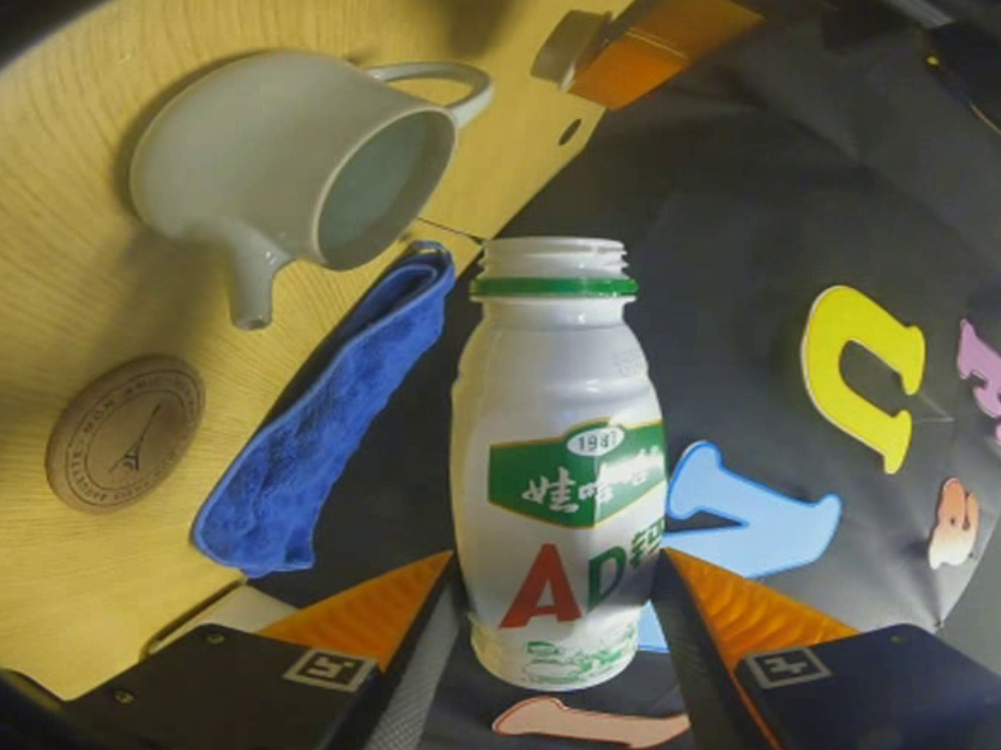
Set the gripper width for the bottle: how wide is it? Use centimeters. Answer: A grasp on the bottle requires a jaw opening of about 5.4 cm.
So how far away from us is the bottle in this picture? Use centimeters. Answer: The depth of the bottle is 10.1 cm.
